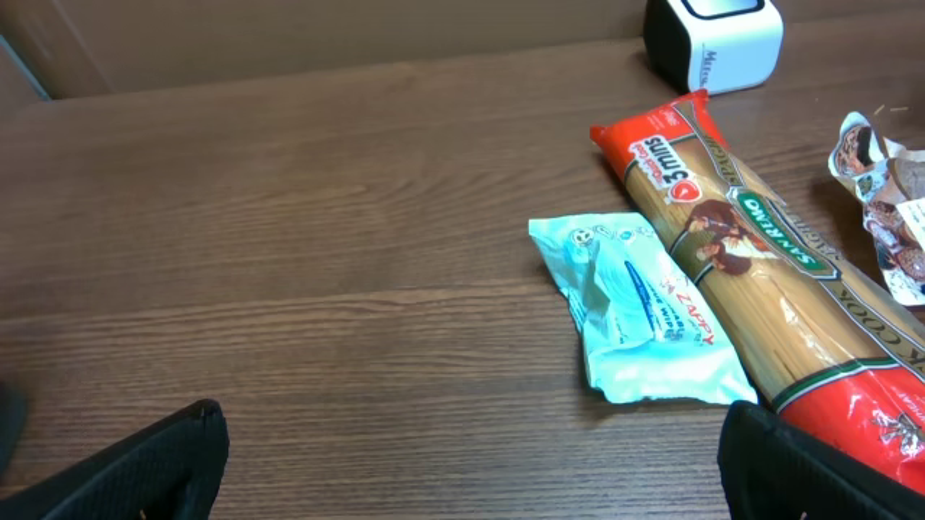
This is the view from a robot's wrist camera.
In the photo, the teal packet at (659, 351) is found to the right of the gripper.
Measured sideways from the fingers, the position of the snack bag at (885, 178) is 10.1 inches right.
To be level with the teal packet at (659, 351), the gripper must still advance 4.7 inches.
Along the gripper's pointing direction, the snack bag at (885, 178) lies ahead of the fingertips by 8.1 inches.
